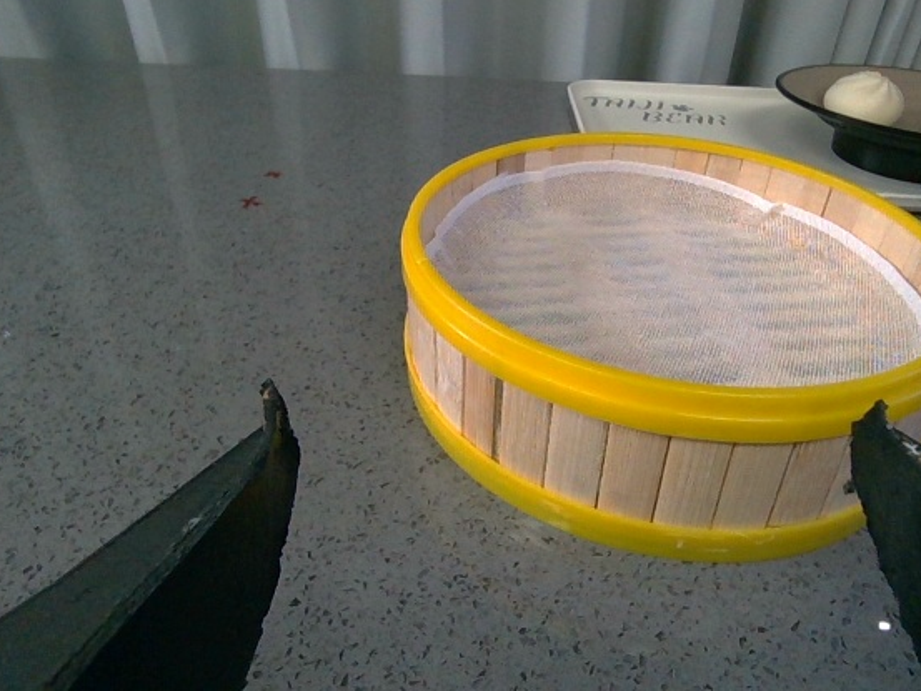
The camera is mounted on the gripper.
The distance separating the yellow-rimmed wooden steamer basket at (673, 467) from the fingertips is 9.9 cm.
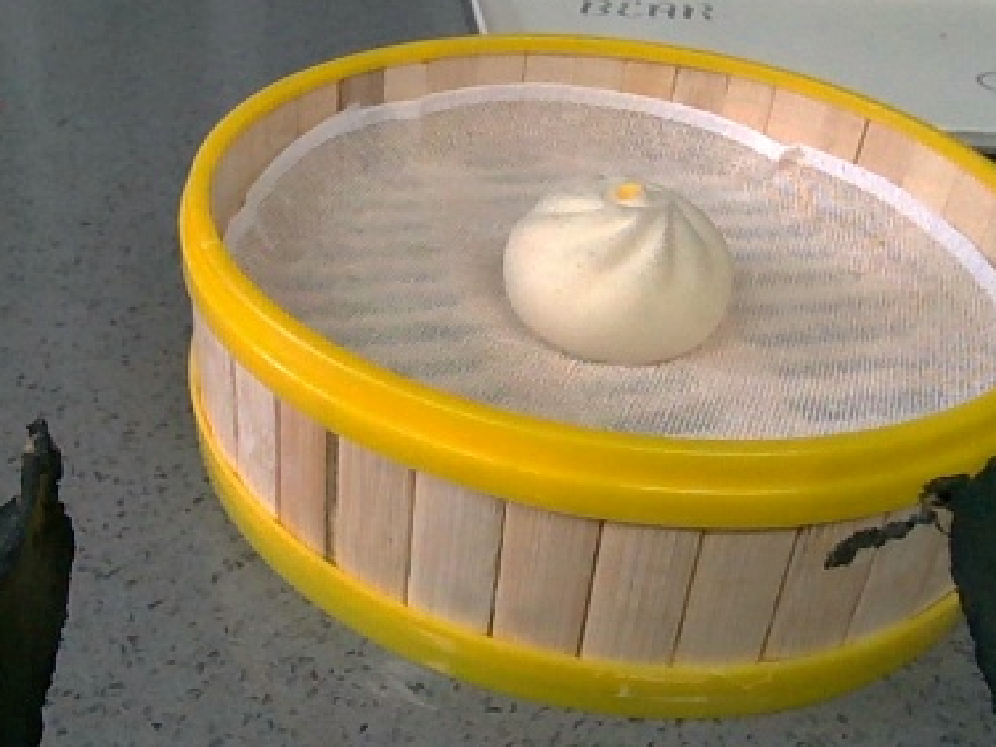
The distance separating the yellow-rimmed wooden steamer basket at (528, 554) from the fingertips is 9.4 cm.
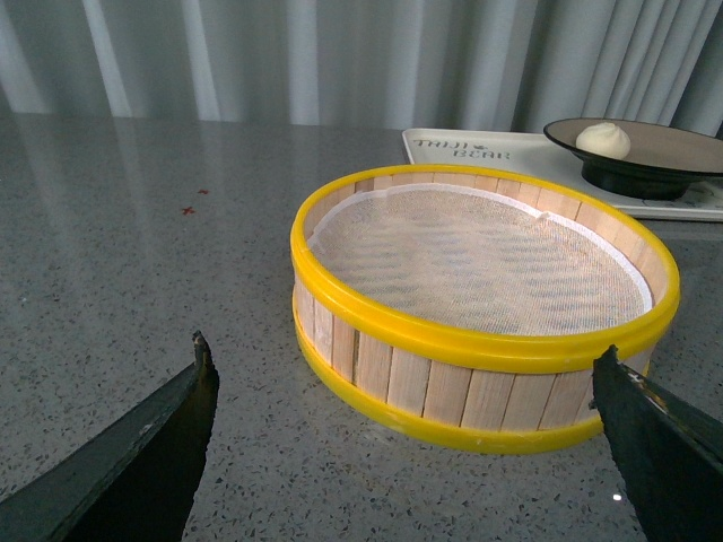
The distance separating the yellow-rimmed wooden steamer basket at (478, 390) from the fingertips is 10.0 cm.
